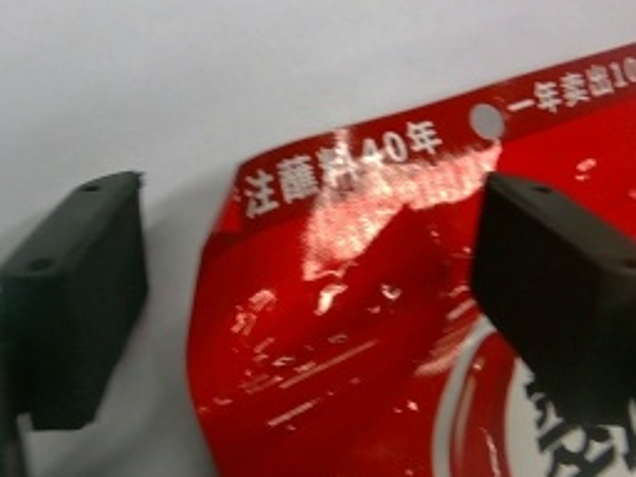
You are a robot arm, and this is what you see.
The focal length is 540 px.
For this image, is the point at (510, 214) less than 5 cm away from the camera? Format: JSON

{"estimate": false}

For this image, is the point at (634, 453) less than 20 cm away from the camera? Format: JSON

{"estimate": true}

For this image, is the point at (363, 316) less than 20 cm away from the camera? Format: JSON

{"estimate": true}

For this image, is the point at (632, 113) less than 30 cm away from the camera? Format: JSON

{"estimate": true}

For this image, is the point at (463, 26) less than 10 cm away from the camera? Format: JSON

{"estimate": false}

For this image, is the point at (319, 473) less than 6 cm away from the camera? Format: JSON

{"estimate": false}

